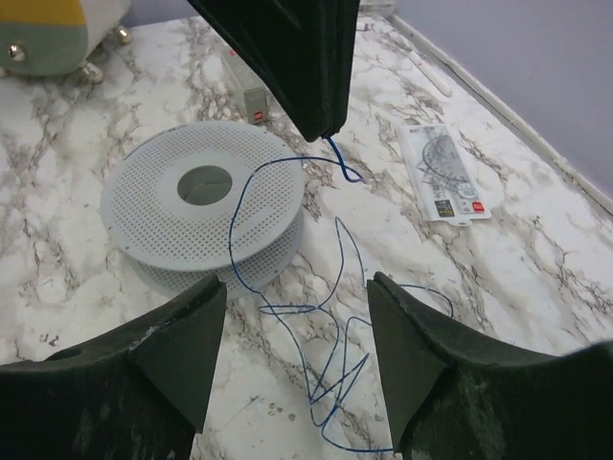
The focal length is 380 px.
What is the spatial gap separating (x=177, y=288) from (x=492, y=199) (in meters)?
0.38

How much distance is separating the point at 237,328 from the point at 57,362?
30.1cm

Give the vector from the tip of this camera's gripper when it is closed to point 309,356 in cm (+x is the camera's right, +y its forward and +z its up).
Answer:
(0.6, 19.3, -9.4)

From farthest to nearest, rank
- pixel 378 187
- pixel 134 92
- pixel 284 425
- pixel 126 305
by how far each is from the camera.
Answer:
pixel 134 92 > pixel 378 187 > pixel 126 305 > pixel 284 425

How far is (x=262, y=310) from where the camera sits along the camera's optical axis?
368 millimetres

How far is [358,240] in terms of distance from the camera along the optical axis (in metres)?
0.42

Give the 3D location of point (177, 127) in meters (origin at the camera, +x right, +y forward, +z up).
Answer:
(-0.149, 0.423, 0.119)

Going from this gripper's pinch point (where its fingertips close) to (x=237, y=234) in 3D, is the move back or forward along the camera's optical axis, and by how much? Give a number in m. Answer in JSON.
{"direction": "forward", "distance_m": 0.191}

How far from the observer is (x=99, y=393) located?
0.06 meters

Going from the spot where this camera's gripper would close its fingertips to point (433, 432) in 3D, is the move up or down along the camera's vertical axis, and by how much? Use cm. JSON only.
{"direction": "down", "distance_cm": 1.8}

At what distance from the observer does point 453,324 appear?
0.09 m

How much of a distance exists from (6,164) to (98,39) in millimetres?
232

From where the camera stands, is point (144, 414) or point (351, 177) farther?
point (351, 177)

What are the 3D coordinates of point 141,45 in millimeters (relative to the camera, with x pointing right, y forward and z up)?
(-298, 658, 332)

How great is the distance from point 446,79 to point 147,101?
476 mm

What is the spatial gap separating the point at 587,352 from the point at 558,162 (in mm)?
580

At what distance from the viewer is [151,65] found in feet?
2.03

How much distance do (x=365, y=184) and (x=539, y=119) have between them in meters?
0.29

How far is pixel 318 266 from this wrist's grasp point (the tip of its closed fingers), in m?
0.25

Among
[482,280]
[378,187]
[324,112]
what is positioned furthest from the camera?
[378,187]

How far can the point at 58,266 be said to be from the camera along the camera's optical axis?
0.39 m

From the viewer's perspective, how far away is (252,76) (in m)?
0.51

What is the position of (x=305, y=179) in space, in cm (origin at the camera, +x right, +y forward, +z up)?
(-0.6, 47.4, 6.7)

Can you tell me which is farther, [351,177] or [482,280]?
[351,177]

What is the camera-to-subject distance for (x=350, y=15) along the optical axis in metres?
0.12

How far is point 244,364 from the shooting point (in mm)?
337

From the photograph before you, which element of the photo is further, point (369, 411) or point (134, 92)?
point (134, 92)
